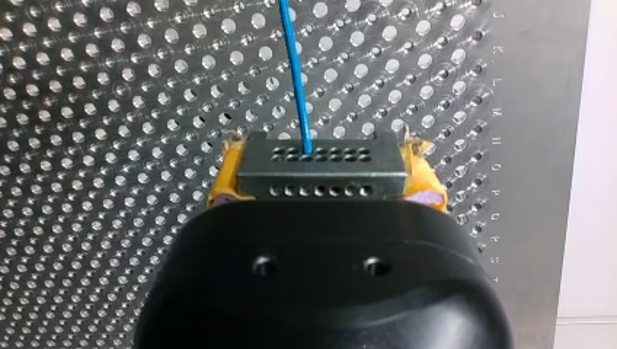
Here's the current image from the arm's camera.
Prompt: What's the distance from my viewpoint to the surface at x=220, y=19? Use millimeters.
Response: About 281 millimeters.

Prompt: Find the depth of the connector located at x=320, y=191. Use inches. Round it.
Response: About 4 inches.

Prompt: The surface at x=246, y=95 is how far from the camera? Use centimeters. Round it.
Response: About 30 centimeters.

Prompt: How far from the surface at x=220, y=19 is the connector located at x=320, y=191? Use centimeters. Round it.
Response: About 21 centimeters.

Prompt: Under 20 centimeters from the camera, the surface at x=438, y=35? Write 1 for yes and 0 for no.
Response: 0

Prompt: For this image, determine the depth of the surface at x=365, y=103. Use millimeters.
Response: About 294 millimeters.

